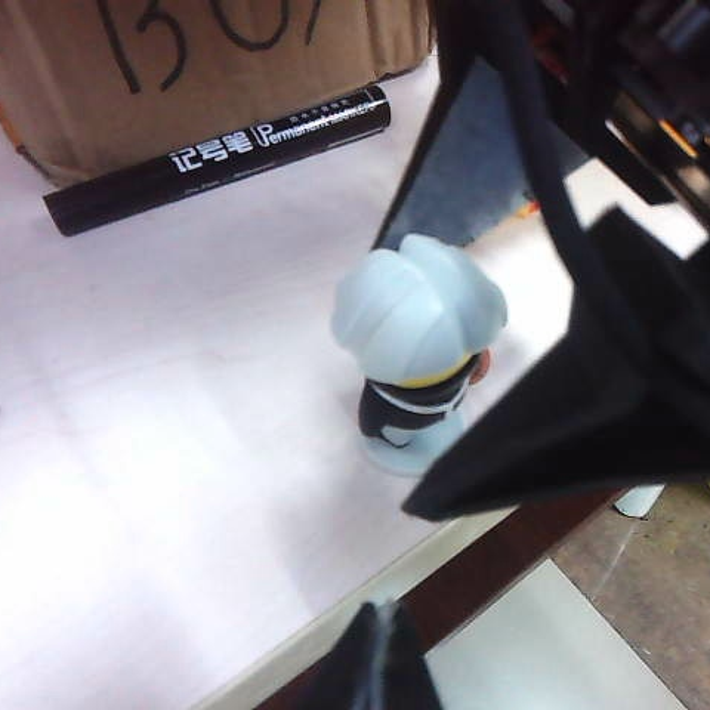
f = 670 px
### For pointing straight at the doll seen at (417, 318), is the needed shift up or down in the camera frame?
up

### For pointing straight at the black marker pen seen at (216, 156), is the needed shift up or down in the camera frame?
up

### What advance is still needed to bring the fingertips level with the black marker pen seen at (216, 156)?
19.7 centimeters

